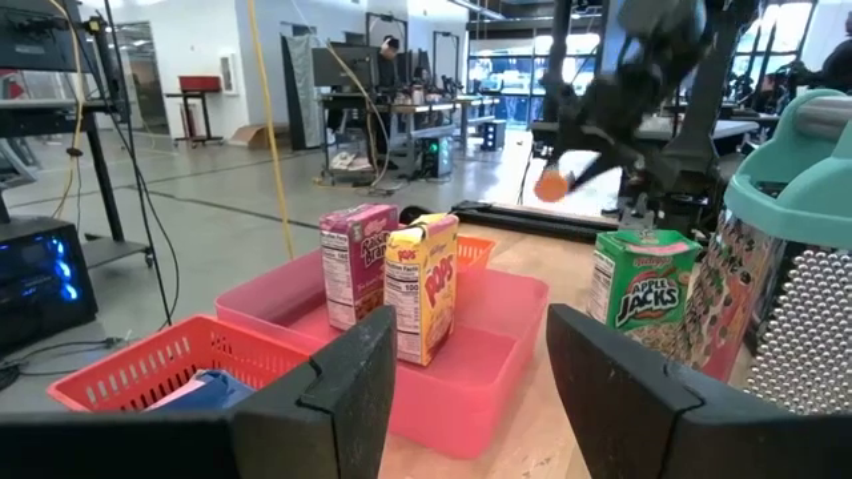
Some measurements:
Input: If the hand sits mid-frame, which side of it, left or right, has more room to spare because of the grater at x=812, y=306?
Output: left
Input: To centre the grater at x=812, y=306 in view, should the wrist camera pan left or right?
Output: right
